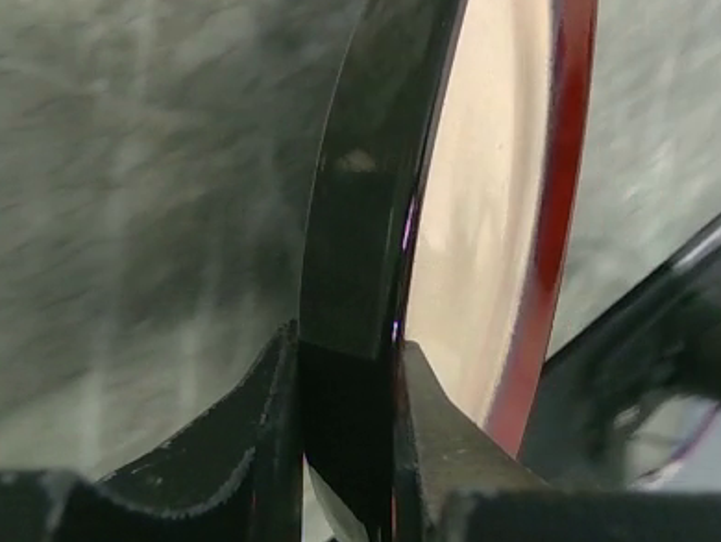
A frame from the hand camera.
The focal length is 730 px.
how far away is the red-rimmed plate at column 483, row 171 from the camera in this shot
(Unit: inches) No need to be exact. Spell it out. Answer: Nine inches
how far away is the spot at pixel column 681, row 315 from the camera in this shot
(Unit: inches) No need to be exact. Spell it out. Answer: Seventeen inches
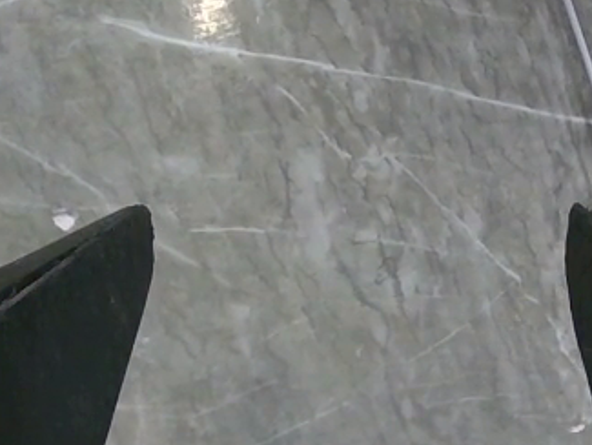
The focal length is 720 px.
how far away is the spot at pixel column 396, row 75 from the camera in this shot
(Unit: inches) No need to be exact. Spell it out. Answer: Thirteen inches
how far away is the spot at pixel column 387, row 418 from the camera in this shot
(Unit: inches) No need to be exact. Spell it out. Answer: Thirteen inches
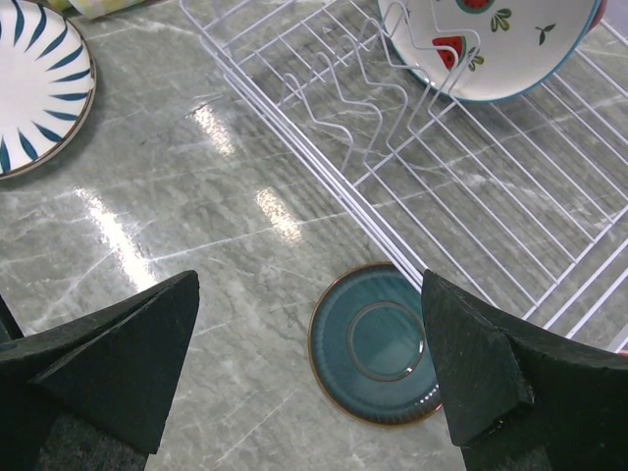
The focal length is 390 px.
how far away is the table at column 147, row 216 from the camera in this shot
(Unit: inches) No need to be exact. Spell it out. Answer: Fifteen inches
how far away is the dark teal plate at column 378, row 341 from the camera in this shot
(Unit: inches) No need to be exact. Spell it out. Answer: Fourteen inches
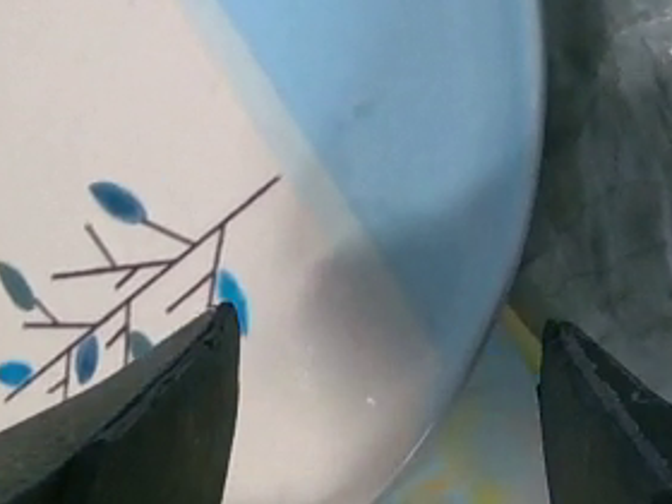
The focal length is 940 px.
how far away is the cream-and-blue plate at column 142, row 8 from the camera in this shot
(Unit: inches) No need to be exact. Spell it out. Answer: Seven inches
how far away is the spot at pixel column 106, row 145 from the camera in this shot
(Unit: inches) No need to be exact. Spell it out. Answer: Eight inches
